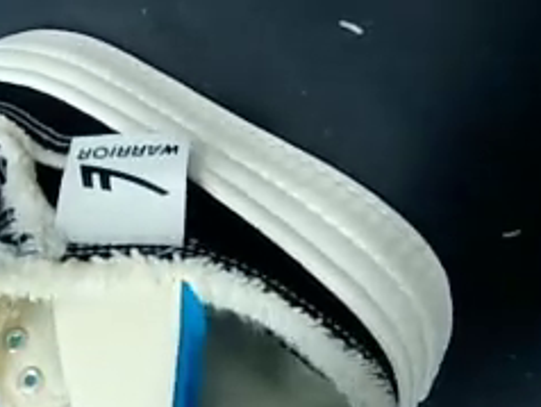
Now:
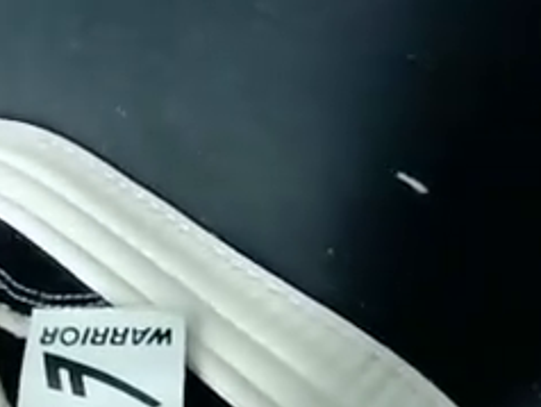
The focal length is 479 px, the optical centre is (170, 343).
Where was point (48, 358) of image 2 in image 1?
[84, 168]
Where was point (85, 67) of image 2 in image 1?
out of view
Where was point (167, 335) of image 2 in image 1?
[174, 149]
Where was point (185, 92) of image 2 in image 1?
out of view
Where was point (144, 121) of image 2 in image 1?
[161, 17]
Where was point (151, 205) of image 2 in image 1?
[166, 80]
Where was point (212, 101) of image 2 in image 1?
out of view
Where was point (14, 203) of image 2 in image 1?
[59, 81]
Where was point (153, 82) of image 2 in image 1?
out of view
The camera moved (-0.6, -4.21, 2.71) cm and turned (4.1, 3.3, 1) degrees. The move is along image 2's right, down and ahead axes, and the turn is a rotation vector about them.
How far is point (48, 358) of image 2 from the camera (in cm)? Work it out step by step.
Match in image 1: (84, 168)
Lens distortion: too large to triangulate
Depth ≈ 10.0 cm
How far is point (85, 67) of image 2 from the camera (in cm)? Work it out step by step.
Match in image 1: out of view, so can't triangulate
Depth ≈ 11.2 cm
